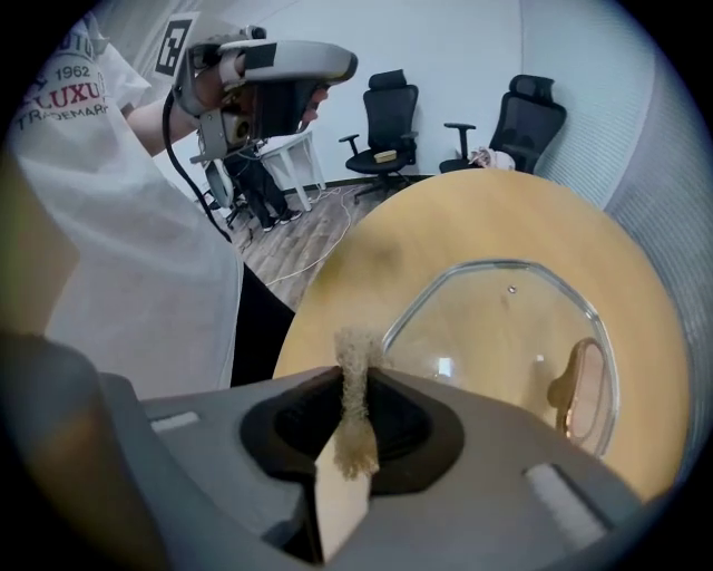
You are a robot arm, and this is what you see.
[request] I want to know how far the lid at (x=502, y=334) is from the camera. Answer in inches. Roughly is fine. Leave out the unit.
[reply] 5
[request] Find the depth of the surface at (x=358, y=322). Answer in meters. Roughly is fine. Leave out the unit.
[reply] 0.18
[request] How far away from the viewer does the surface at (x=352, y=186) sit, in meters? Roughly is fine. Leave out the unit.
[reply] 1.92
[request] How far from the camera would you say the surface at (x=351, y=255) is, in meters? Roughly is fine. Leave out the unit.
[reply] 0.23
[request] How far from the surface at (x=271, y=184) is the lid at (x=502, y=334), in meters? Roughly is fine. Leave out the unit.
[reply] 2.02
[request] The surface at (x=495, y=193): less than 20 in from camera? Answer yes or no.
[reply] Yes
